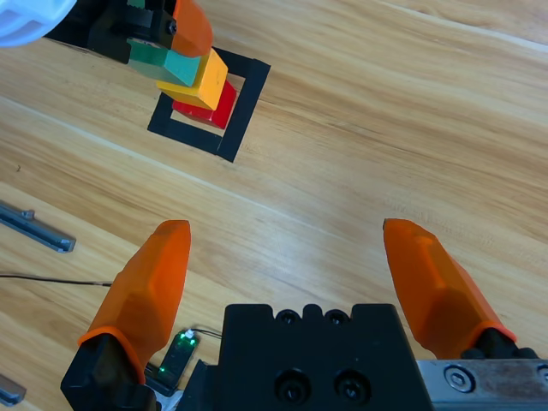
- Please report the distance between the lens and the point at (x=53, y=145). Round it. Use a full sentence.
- The point at (x=53, y=145) appears at a camera distance of 38 centimetres.
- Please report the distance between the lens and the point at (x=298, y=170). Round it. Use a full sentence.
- The point at (x=298, y=170) appears at a camera distance of 33 centimetres.
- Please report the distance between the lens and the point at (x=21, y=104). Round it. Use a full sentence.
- The point at (x=21, y=104) appears at a camera distance of 38 centimetres.
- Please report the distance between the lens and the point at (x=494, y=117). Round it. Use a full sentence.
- The point at (x=494, y=117) appears at a camera distance of 29 centimetres.
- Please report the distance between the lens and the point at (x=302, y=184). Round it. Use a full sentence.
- The point at (x=302, y=184) appears at a camera distance of 33 centimetres.
